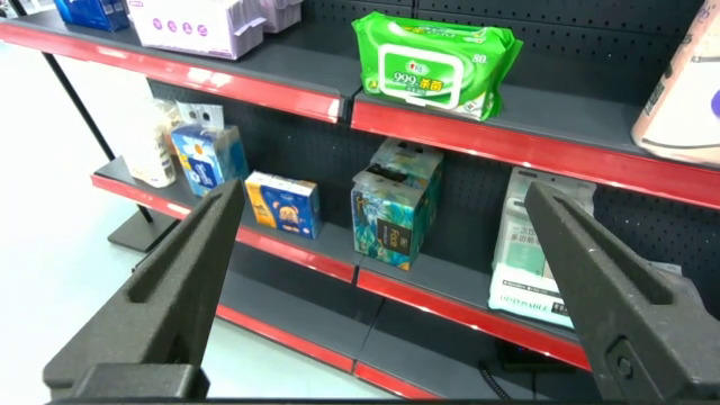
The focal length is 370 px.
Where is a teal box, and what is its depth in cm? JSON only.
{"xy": [210, 153], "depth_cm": 80.4}
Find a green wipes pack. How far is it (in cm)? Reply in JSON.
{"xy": [435, 63], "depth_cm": 45.5}
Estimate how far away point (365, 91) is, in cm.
53.9
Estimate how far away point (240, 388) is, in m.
0.993
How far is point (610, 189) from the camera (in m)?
0.753
